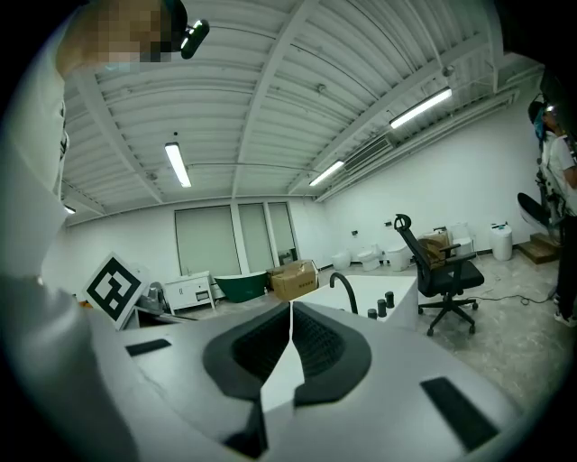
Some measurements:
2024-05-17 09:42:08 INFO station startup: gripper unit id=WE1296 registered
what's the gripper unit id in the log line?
WE1296

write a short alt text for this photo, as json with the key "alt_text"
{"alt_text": "fisheye view of a white-walled room with cardboard boxes, bathroom fixtures and a black and white marker board"}

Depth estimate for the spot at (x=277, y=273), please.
approximately 3.07 m

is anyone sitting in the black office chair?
no, it's empty

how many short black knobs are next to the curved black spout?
three

